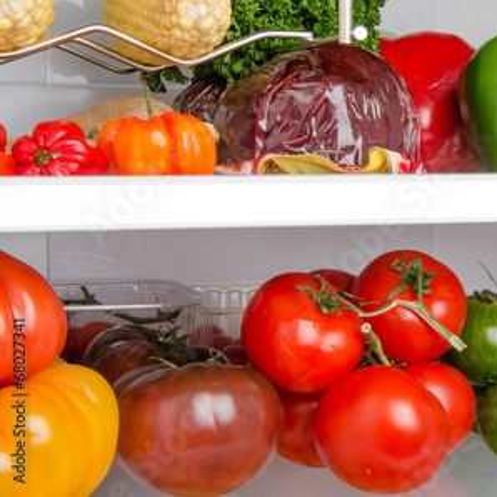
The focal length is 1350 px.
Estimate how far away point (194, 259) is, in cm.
91.0
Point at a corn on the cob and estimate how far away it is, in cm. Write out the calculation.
Pixel: (167, 9)
Edge pixels: (104, 2), (230, 14)
Size in the image = sqrt((230 - 104)^2 + (14 - 2)^2) = 127 px
Real size ≈ 7.1 cm
Distance = focal length * real size / size in the image = 1350 * 7.1 / 127 = 75.5 cm
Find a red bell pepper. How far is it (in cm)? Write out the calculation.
Pixel: (436, 95)
Edge pixels: (421, 32), (454, 170)
Size in the image = sqrt((454 - 421)^2 + (170 - 32)^2) = 142 px
Real size ≈ 8.8 cm
Distance = focal length * real size / size in the image = 1350 * 8.8 / 142 = 83.7 cm
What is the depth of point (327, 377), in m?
0.68
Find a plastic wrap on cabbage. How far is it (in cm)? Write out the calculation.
Pixel: (317, 109)
Edge pixels: (215, 117), (412, 102)
Size in the image = sqrt((412 - 215)^2 + (117 - 102)^2) = 198 px
Real size ≈ 10.8 cm
Distance = focal length * real size / size in the image = 1350 * 10.8 / 198 = 73.6 cm
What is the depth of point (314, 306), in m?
0.69
